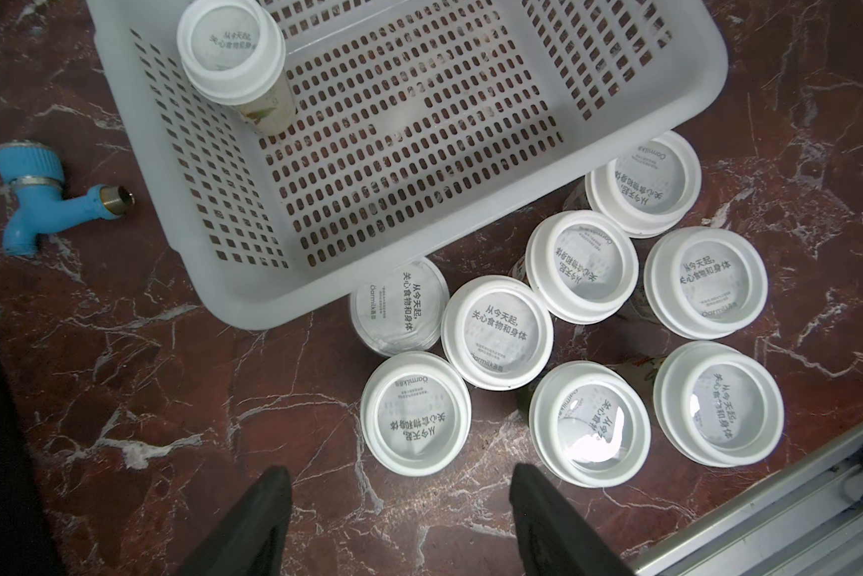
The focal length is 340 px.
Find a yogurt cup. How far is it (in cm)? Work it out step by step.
Location: (415, 400)
Endpoints: (360, 414), (470, 414)
Apparent size = 470 - 360 = 110 px
Real size ≈ 6.8 cm
Distance = focal length * real size / apparent size = 340 * 6.8 / 110 = 21.0 cm
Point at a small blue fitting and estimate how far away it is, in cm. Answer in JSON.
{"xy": [29, 165], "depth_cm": 27.5}
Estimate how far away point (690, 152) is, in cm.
22.5
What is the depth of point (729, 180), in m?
0.308
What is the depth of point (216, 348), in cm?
29.0
